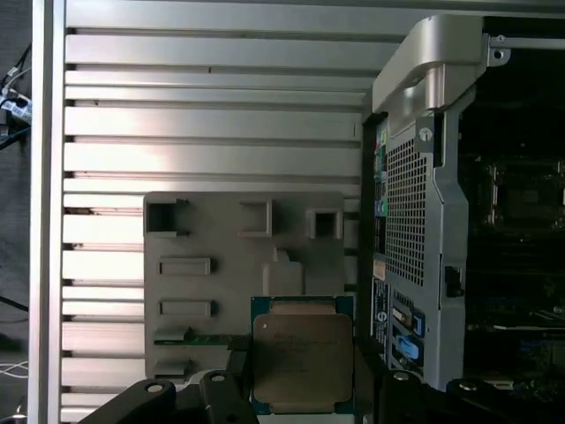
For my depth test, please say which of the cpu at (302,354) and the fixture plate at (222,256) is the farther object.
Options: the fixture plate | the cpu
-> the fixture plate
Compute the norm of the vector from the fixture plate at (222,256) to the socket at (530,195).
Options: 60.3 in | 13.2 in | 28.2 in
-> 13.2 in
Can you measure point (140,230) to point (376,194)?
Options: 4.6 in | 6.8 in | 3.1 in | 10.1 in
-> 10.1 in
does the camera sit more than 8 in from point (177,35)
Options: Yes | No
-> Yes
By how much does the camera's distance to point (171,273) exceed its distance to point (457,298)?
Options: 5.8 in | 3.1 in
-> 5.8 in
